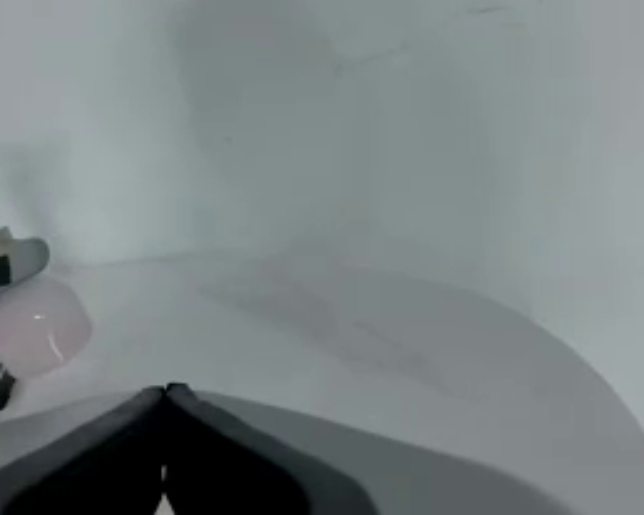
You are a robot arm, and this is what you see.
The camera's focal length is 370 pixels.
**Question:** Find the depth of the surface at (222, 58). Measure in centimeters. Format: JSON
**Answer:** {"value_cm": 40.3}

**Question:** Find the depth of the surface at (416, 322). Measure in centimeters. Format: JSON
**Answer:** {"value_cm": 28.5}

**Question:** Find the depth of the surface at (254, 65). Measure in centimeters. Format: JSON
**Answer:** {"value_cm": 40.9}

**Question:** Find the depth of the surface at (60, 195). Measure in centimeters. Format: JSON
**Answer:** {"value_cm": 47.8}

